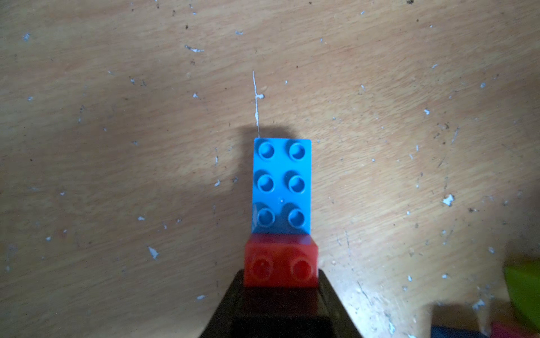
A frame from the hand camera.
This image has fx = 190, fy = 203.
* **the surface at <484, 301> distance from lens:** 12 centimeters
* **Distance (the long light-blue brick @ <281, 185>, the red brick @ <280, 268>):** 4 centimeters
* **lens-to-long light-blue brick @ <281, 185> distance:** 10 centimeters
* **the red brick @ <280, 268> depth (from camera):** 8 centimeters
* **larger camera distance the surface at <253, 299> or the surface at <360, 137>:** the surface at <360, 137>
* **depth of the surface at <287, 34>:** 13 centimeters
